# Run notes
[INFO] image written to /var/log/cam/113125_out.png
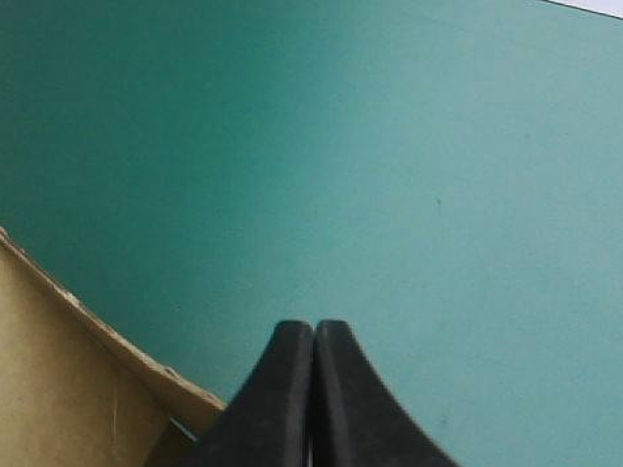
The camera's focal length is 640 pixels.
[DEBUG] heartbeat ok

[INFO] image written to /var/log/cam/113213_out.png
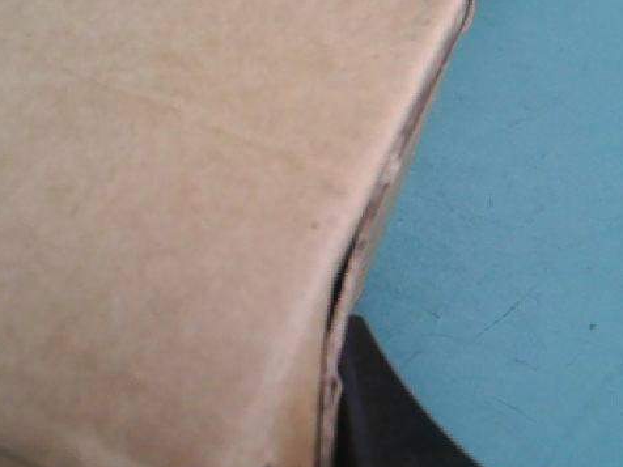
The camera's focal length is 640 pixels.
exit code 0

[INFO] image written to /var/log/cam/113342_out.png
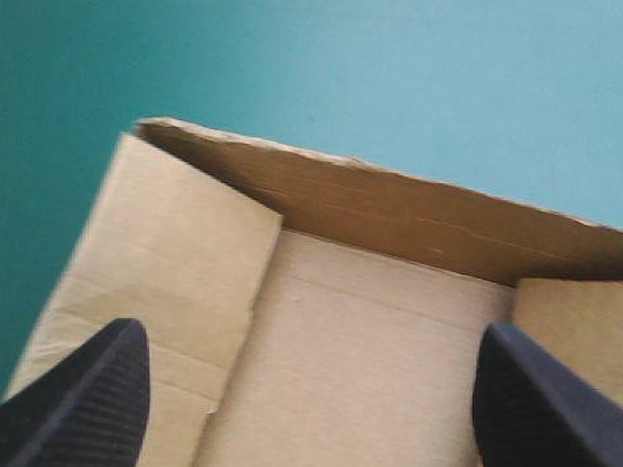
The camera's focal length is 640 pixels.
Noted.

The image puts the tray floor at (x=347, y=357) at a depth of 0.38 meters.
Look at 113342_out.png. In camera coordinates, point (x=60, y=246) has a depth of 0.44 meters.
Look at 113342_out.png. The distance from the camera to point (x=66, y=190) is 0.45 meters.
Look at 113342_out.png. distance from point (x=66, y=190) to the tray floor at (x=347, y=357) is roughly 0.23 meters
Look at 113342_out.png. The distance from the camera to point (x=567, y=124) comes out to 0.43 meters.
